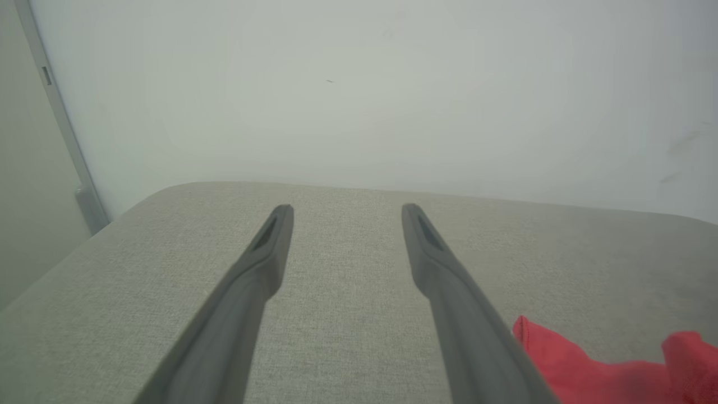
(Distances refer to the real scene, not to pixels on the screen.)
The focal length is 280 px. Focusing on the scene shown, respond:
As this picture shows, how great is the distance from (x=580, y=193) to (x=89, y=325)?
918 mm

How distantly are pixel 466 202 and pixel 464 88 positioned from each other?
252mm

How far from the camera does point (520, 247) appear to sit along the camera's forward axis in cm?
35.7

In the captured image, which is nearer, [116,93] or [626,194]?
[116,93]

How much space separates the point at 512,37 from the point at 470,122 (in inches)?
6.77

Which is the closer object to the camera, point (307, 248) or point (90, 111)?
point (307, 248)

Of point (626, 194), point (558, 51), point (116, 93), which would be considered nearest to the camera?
point (558, 51)

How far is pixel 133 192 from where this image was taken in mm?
709

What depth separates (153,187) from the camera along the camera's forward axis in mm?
698

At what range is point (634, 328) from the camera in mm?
254

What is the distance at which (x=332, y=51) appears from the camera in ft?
1.754

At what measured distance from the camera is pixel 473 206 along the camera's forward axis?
45.3 centimetres

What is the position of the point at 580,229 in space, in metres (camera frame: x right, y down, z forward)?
(0.339, 0.058, 0.407)

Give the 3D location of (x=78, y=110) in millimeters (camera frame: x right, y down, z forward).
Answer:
(-646, -189, 607)

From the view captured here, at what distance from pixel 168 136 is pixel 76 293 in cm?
46.3

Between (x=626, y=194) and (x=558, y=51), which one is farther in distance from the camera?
(x=626, y=194)

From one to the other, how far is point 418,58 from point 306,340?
1.706 feet

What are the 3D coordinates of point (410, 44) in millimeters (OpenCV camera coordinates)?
(101, -283, 525)

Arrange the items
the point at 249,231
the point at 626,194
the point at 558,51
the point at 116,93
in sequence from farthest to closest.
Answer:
the point at 626,194 → the point at 116,93 → the point at 558,51 → the point at 249,231

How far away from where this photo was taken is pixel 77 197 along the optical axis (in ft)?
2.195

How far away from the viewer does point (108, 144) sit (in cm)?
64.6

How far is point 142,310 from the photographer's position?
0.245m

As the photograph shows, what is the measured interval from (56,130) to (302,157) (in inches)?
22.18
